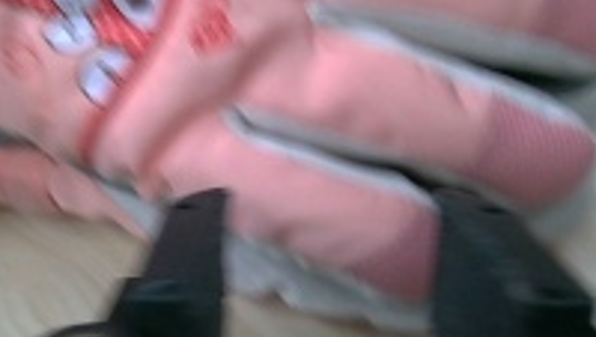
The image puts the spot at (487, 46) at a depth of six inches.
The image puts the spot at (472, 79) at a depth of five inches.
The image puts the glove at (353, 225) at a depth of five inches.
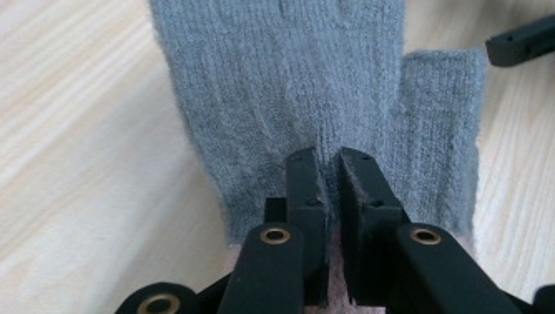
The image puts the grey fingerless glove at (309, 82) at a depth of five inches.
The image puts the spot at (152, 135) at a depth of seven inches.
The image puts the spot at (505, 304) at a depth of two inches.
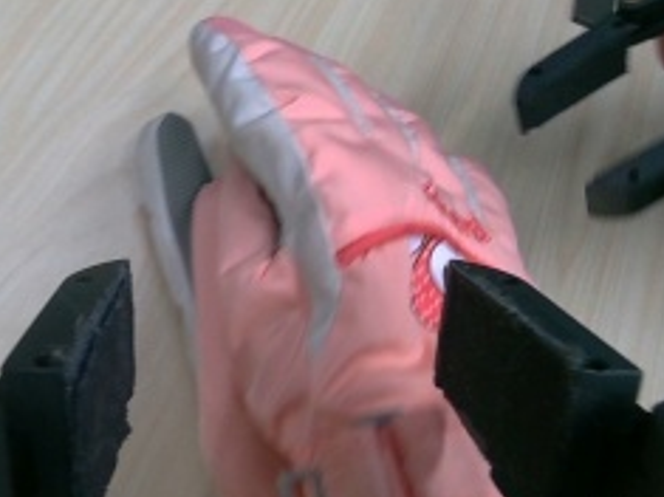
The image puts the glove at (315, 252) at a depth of six inches.
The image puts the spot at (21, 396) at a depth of three inches.
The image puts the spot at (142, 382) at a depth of eight inches.
